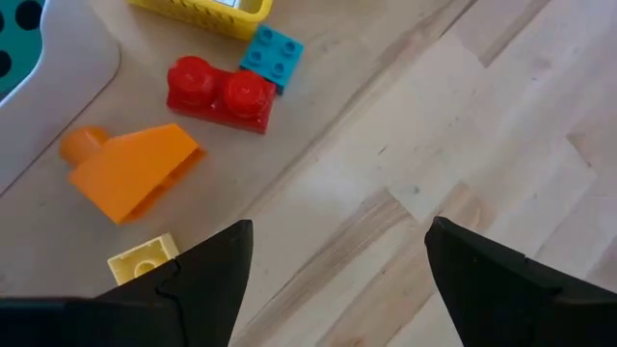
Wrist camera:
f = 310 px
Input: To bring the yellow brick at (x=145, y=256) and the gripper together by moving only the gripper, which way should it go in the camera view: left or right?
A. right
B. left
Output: B
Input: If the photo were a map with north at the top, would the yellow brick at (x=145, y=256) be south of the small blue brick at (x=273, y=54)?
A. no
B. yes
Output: B
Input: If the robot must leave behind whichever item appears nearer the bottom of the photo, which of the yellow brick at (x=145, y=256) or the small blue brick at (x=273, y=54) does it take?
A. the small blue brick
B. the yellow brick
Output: A
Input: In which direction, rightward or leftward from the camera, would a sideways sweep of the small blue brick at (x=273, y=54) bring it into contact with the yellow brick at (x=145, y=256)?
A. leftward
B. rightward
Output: A
